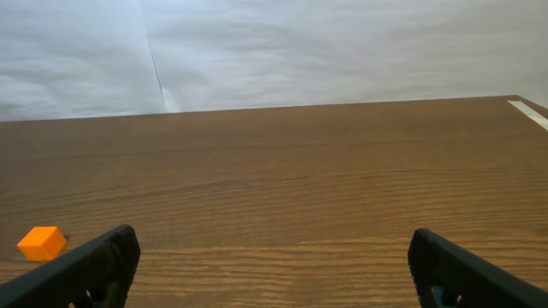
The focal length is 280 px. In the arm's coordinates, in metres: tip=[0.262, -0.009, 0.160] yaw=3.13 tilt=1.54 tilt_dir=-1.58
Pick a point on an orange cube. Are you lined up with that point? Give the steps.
Orange cube: pixel (40, 245)
Where the gripper would land if lowered vertically: below the picture
Offset right in the picture ~ -0.256 m
Offset up in the picture ~ 0.133 m
Picture right, in the arm's axes = (cos(yaw), sin(yaw)) = (cos(3.13), sin(3.13)) = (-1.000, 0.012)
Picture up, in the arm's axes = (-sin(yaw), cos(yaw)) = (-0.012, -1.000)
Move = offset right * picture right + offset up * picture up = -0.256 * (-1.000, 0.012) + 0.133 * (-0.012, -1.000) = (0.254, -0.136) m
New position = tip + move = (0.262, -0.009) + (0.254, -0.136) = (0.516, -0.145) m
Length of the move = sqrt(0.254**2 + (-0.136)**2) = 0.288 m
Lined up (within 0.02 m)? 0.288 >= 0.02, so no
